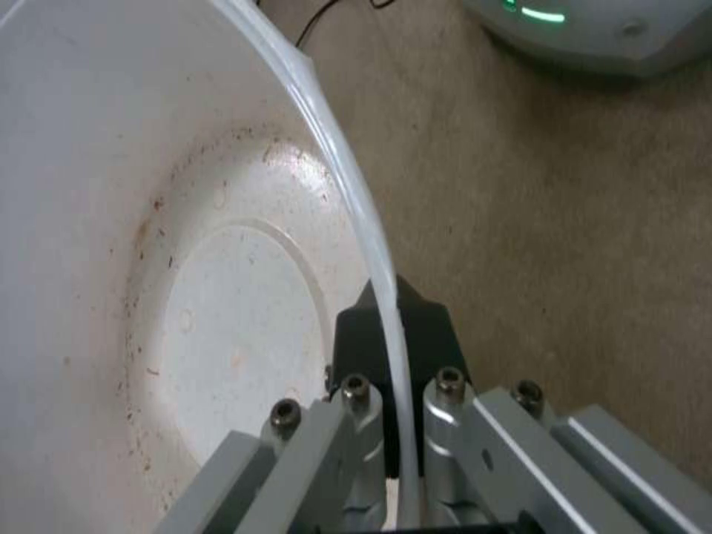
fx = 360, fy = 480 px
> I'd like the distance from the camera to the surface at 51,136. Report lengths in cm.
17.4 cm
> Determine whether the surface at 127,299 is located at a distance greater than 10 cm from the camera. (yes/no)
yes
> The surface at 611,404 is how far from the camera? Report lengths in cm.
61.5 cm
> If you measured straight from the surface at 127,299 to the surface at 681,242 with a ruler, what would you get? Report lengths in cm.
72.8 cm
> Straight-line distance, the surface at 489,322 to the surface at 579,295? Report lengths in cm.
16.3 cm
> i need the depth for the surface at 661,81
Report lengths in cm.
57.1 cm
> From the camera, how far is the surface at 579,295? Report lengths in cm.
63.8 cm
